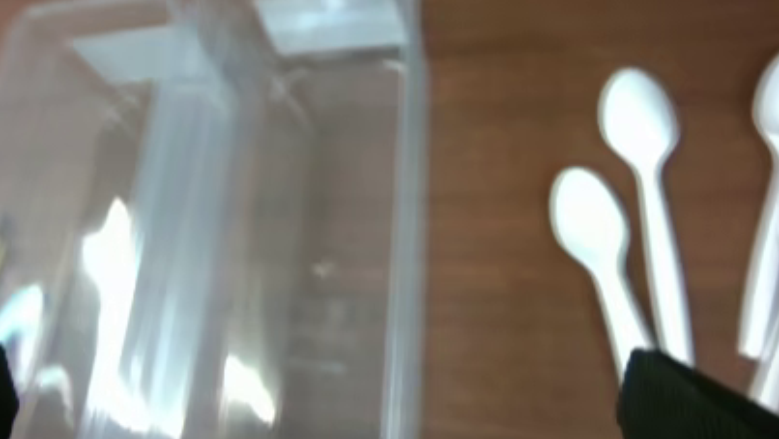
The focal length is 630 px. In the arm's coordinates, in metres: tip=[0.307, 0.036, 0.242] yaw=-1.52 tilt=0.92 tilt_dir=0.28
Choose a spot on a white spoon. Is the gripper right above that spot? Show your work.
White spoon: pixel (636, 109)
Going straight down, the gripper lands at: (459, 432)
Offset right in the picture ≈ 0.115 m
Offset up in the picture ≈ 0.166 m
Picture right, in the arm's axes = (cos(yaw), sin(yaw)) = (cos(-1.52), sin(-1.52)) = (0.051, -0.999)
Picture up, in the arm's axes = (-sin(yaw), cos(yaw)) = (0.999, 0.051)
Move = offset right · picture right + offset up · picture up = 0.115 · (0.051, -0.999) + 0.166 · (0.999, 0.051) = (0.172, -0.106) m
Goal = tip + move = (0.307, 0.036) + (0.172, -0.106) = (0.479, -0.070) m
Length of the move = √(0.172² + (-0.106)²) = 0.202 m
Lined up (within 0.02 m)? 0.202 ≥ 0.02, so no
